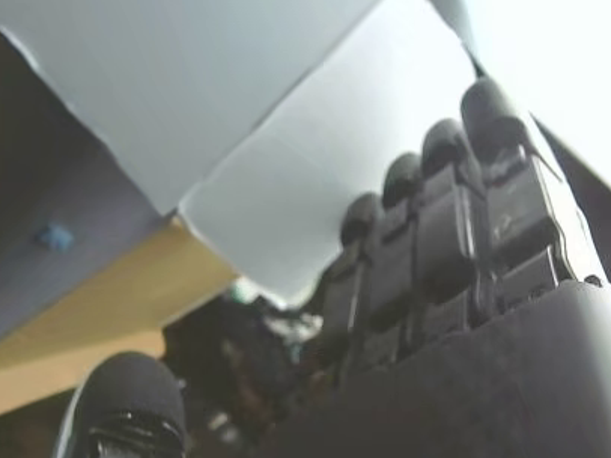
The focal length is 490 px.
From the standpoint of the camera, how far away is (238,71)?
0.202 metres

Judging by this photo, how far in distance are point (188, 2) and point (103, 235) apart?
35.9cm

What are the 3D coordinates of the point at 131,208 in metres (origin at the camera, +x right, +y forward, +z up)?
(-0.172, 0.519, 0.019)

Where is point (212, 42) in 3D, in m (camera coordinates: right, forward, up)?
(-0.035, 0.207, 0.072)

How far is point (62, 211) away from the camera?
0.450 m

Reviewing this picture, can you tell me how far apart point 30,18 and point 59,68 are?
27 mm

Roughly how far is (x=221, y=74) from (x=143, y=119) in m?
0.037

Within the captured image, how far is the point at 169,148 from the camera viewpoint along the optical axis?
20.7 cm

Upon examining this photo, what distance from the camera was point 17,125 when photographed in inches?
13.83

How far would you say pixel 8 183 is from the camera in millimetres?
382

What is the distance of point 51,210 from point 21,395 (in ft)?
0.719

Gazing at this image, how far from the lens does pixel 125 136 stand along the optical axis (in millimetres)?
213

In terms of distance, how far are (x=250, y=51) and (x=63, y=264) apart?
1.281 feet

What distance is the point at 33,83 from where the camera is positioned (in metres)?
0.334

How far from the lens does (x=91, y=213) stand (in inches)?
18.85

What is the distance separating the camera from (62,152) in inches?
15.59

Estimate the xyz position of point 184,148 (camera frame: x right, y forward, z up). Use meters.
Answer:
(-0.047, 0.205, 0.031)
